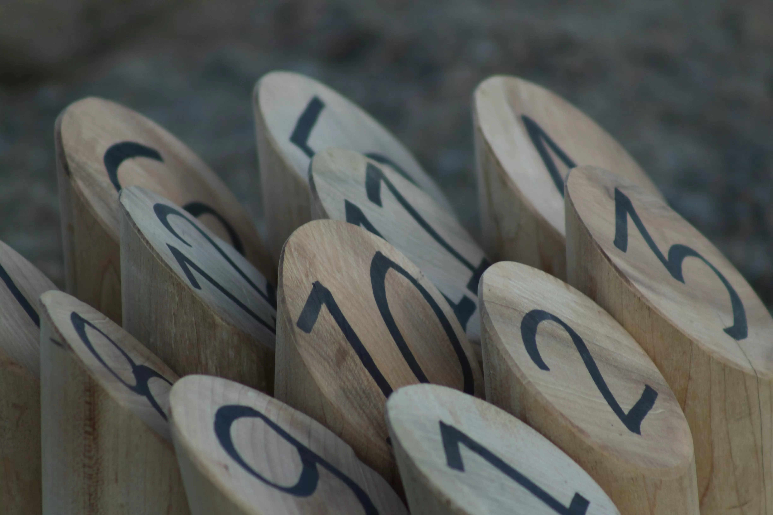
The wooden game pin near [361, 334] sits 0.296 m from the camera.
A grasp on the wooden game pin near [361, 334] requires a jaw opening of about 0.050 m.
